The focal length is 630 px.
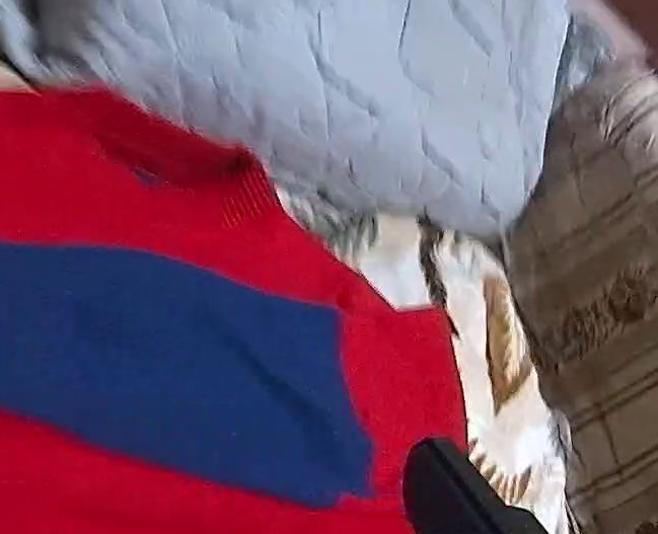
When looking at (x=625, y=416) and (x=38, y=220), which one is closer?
(x=38, y=220)

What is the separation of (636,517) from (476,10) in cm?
54.0

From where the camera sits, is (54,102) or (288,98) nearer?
(54,102)

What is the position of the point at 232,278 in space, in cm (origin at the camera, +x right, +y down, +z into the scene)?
(-5.4, 0.6, 34.7)

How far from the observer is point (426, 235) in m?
0.592

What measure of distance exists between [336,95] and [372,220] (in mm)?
128

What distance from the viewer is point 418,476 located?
11.2cm

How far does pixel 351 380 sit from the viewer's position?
359mm

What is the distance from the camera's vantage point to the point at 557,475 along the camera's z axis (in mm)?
557

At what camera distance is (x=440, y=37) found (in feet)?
1.666

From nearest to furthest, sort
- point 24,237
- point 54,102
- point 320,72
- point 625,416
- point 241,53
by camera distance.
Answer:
point 24,237 < point 54,102 < point 241,53 < point 320,72 < point 625,416

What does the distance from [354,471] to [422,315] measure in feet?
0.585

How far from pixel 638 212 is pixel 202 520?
0.592m

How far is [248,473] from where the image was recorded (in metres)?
0.271

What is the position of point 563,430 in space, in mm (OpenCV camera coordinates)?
(269, 173, 642)

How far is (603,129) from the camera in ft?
2.216

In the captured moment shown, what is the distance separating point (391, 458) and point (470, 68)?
1.199ft

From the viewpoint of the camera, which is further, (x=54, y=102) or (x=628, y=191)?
(x=628, y=191)

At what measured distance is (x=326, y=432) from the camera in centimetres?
31.9

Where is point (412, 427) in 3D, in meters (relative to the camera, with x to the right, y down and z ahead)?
(0.057, 0.101, 0.394)

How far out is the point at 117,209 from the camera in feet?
0.987

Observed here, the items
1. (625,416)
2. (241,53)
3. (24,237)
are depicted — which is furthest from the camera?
(625,416)

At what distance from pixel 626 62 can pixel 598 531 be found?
0.546m
